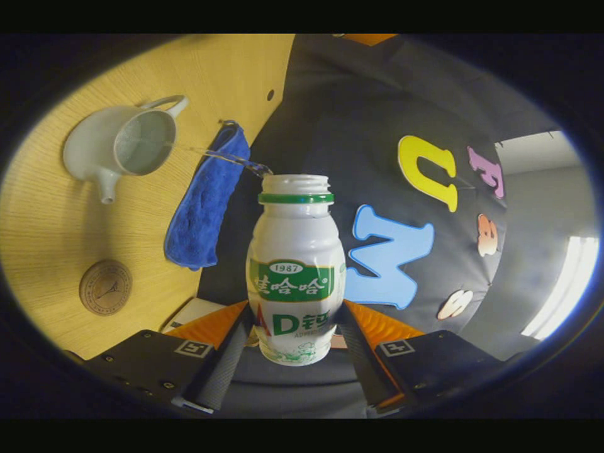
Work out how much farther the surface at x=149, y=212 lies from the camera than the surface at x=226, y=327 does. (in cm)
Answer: 11.2 centimetres behind.
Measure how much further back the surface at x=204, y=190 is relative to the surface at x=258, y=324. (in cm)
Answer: 22.2 centimetres, approximately.
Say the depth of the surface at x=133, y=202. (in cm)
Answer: That's 15.8 centimetres.
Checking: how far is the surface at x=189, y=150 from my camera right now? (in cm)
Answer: I'd estimate 24.4 centimetres.
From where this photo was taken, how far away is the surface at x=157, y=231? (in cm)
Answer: 22.6 centimetres from the camera.
